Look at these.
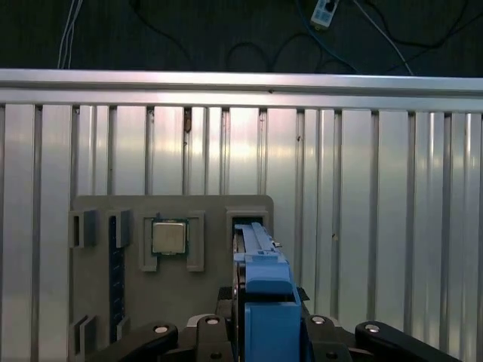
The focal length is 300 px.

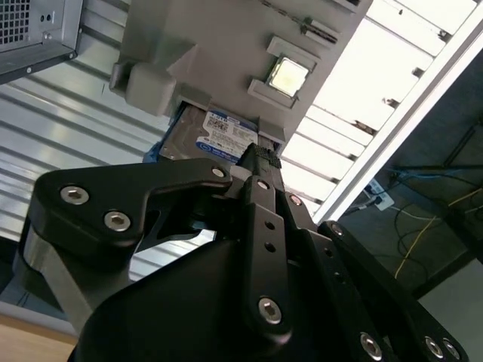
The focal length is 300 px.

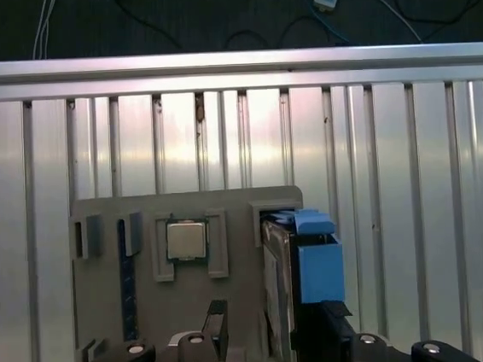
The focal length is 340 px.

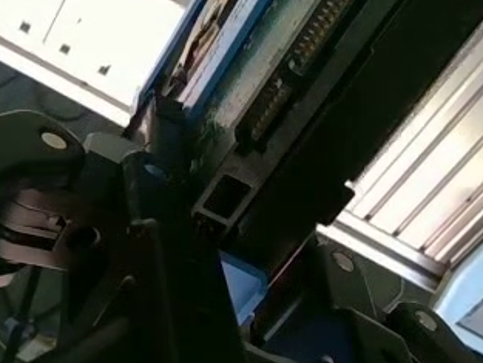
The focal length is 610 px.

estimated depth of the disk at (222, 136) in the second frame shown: 287 mm
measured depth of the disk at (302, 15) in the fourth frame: 115 mm
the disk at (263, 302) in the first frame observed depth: 115 mm
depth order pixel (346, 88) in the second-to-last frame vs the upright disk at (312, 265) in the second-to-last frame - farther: pixel (346, 88) in the second-to-last frame
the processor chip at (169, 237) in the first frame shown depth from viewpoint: 295 mm
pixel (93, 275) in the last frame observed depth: 114 mm
